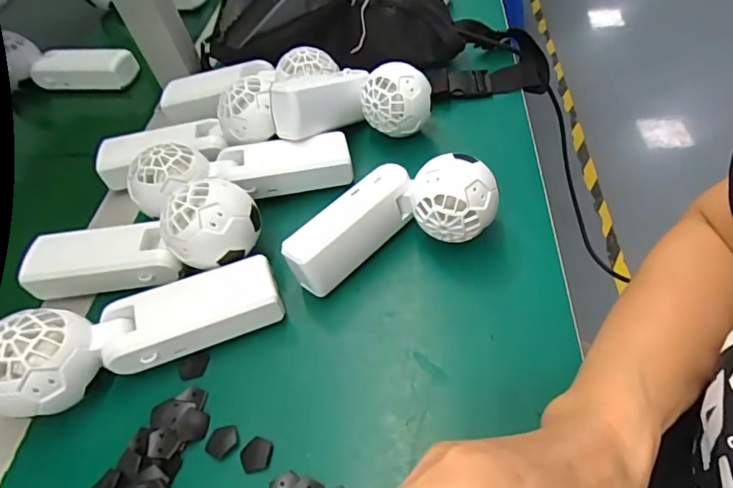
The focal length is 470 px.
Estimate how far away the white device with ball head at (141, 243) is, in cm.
33.3
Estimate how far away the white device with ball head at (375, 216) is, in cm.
34.1
